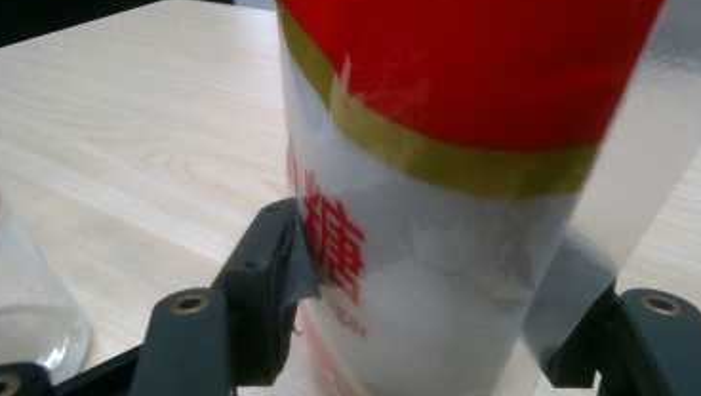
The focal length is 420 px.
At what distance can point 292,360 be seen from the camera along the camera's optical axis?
177 mm

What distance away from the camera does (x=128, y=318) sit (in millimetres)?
197

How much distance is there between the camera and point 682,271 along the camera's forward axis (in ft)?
0.67

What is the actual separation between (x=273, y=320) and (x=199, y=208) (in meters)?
0.20

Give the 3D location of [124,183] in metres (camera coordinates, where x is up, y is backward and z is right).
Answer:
(0.010, -0.283, -0.153)

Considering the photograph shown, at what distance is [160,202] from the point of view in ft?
0.87

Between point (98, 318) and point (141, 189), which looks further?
point (141, 189)

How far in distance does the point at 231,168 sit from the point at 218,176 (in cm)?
1.1

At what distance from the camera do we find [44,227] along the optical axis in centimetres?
25.2

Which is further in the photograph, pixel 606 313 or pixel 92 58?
pixel 92 58

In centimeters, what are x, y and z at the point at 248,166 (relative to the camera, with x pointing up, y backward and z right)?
(2.2, -29.1, -7.1)

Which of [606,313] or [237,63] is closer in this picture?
[606,313]

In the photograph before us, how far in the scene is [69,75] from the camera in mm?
432

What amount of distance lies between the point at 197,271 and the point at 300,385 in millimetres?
87

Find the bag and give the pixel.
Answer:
[452,162]

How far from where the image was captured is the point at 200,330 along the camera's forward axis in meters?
0.06

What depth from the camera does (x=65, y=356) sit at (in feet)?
0.54

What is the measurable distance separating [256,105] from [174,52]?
0.18m
